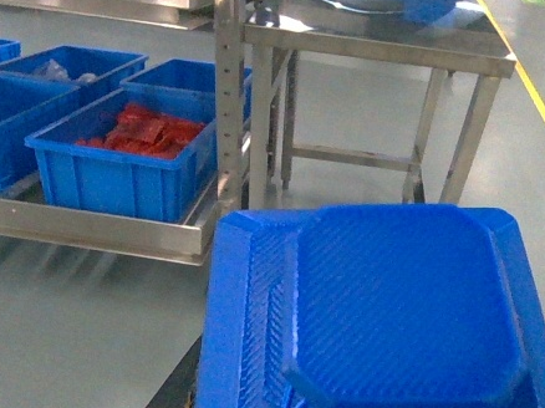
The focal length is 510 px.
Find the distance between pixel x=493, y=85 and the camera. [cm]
99.3
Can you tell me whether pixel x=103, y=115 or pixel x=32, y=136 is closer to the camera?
pixel x=32, y=136
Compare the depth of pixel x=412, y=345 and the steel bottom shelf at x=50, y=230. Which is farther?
steel bottom shelf at x=50, y=230
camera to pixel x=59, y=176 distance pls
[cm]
116.9
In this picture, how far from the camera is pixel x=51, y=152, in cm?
113.9
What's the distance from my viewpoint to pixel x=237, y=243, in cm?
7.2
